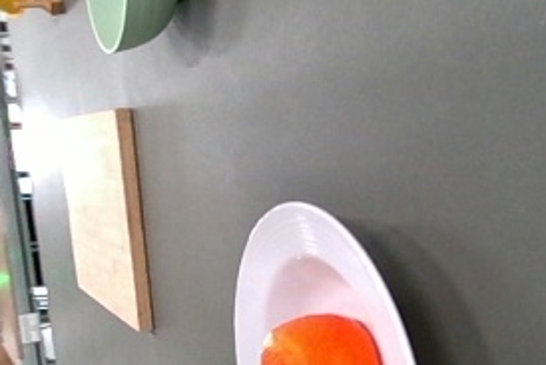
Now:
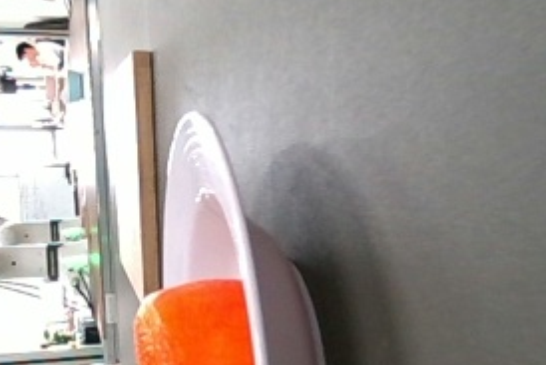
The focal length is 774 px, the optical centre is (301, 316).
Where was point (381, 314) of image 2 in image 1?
[474, 335]
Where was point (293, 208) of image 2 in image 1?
hidden
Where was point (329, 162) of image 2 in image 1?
[414, 240]
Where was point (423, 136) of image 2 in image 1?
[507, 238]
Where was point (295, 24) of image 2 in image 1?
[370, 145]
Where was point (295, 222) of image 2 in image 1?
hidden
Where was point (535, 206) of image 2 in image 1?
out of view
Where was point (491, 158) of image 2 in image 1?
out of view
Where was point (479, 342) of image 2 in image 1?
out of view
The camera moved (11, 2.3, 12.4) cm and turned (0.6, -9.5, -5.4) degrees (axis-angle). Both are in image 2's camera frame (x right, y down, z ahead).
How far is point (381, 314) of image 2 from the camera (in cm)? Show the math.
In image 1: (474, 335)
Lens distortion: small
Without the rotation = (474, 335) rotated by (-0.6, 9.5, 5.4) degrees = (612, 368)
Parallax in x = 612 − 381 = 231 px
Pixels from centre = 612 − 301 = 311 px
Depth = (focal length × move right − pixels from centre × move ahead) / parallax = (774 × 11 − 311 × 12.4) / 231 = (8514 − 3856.4) / 231 = 4657.6 / 231 = 20.2 cm
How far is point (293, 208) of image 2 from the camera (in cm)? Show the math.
In image 1: hidden, so can't triangulate
Depth ≈ 28.0 cm
